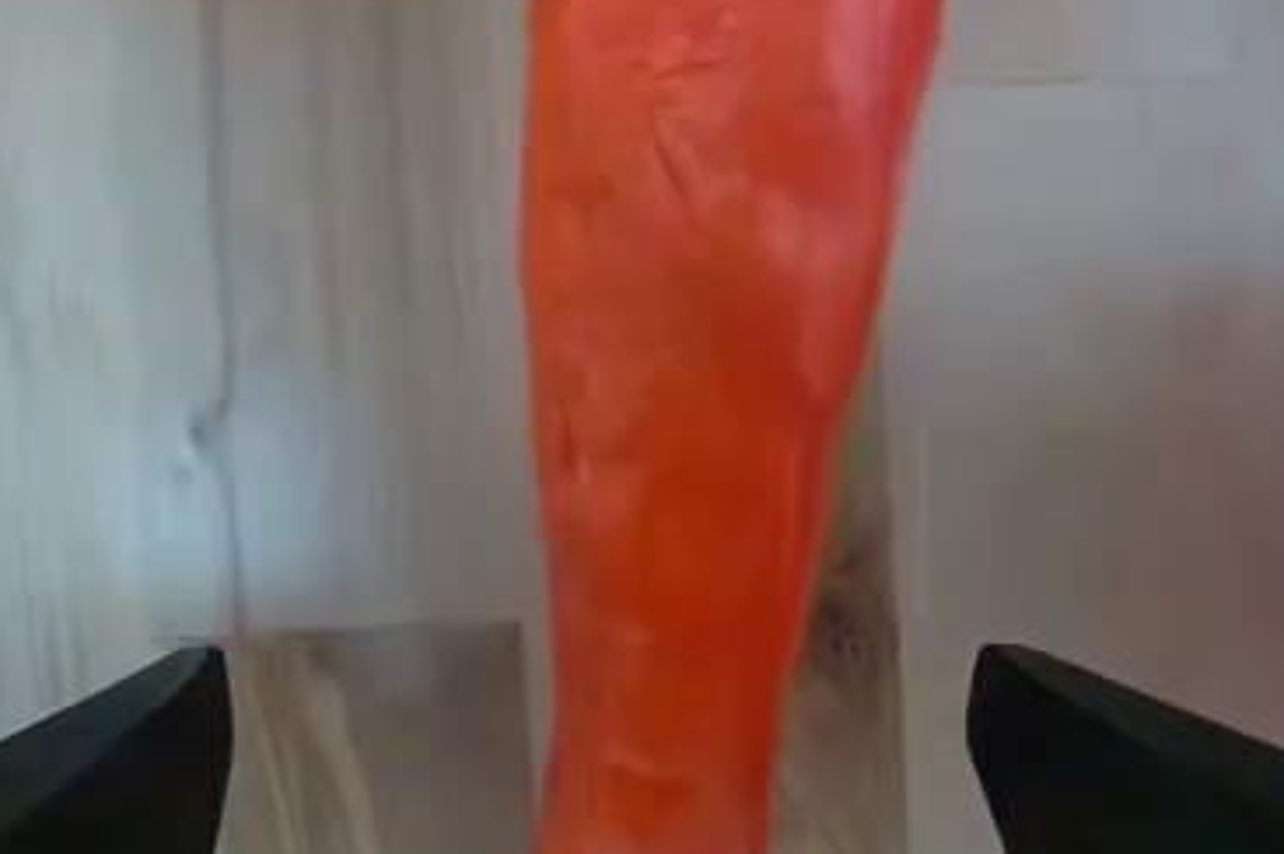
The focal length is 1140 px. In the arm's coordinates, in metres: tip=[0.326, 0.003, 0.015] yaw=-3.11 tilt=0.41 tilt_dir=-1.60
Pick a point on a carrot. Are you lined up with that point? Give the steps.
Carrot: pixel (715, 467)
Going straight down, the gripper lands at: (602, 706)
Error right in the image ≈ 0.009 m
Error up in the image ≈ 0.022 m
Image right, in the arm's axes = (cos(yaw), sin(yaw)) = (cos(-3.11), sin(-3.11)) = (-1.000, -0.032)
Image up, in the arm's axes = (-sin(yaw), cos(yaw)) = (0.032, -1.000)
Move = error right * image right + error up * image up = 0.009 * (-1.000, -0.032) + 0.022 * (0.032, -1.000) = (-0.008, -0.022) m
Target = tip + move = (0.326, 0.003) + (-0.008, -0.022) = (0.318, -0.019) m
Distance to move = sqrt((-0.008)^2 + (-0.022)^2) = 0.023 m
Lined up (within 0.02 m)? 0.023 >= 0.02, so no
